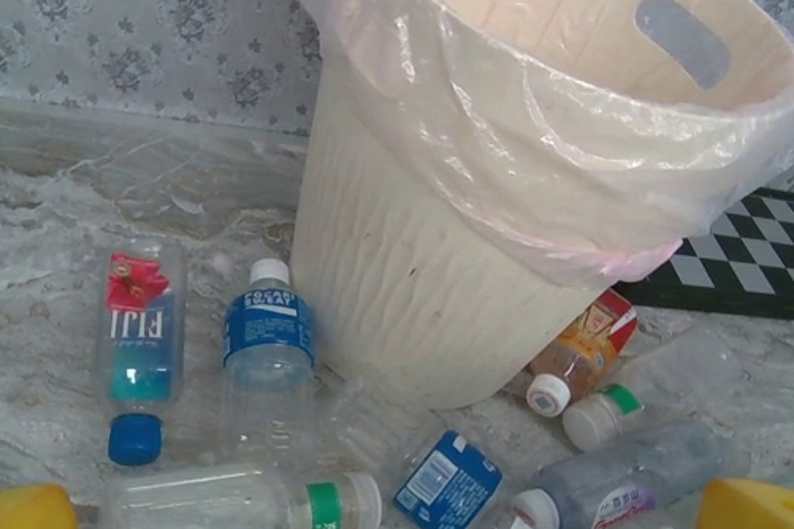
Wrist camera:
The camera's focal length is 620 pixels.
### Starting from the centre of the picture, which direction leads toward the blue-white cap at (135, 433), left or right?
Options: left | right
left

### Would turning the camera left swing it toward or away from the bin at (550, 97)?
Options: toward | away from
away from

